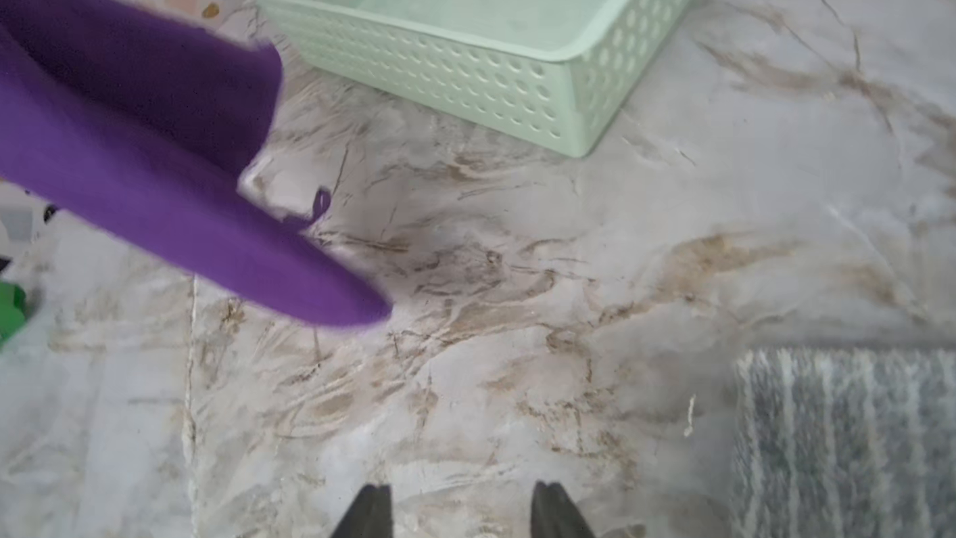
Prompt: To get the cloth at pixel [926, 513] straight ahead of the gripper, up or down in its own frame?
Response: Go down.

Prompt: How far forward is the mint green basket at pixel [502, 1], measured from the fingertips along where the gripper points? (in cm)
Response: Around 37.2 centimeters forward.

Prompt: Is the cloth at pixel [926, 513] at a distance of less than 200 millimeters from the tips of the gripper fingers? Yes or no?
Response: yes

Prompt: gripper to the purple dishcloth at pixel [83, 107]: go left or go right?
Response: The purple dishcloth at pixel [83, 107]? left.

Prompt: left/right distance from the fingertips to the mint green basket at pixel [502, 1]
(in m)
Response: Something like 0.030 meters to the right.

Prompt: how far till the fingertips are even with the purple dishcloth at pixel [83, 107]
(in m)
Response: About 0.078 meters along the axis.

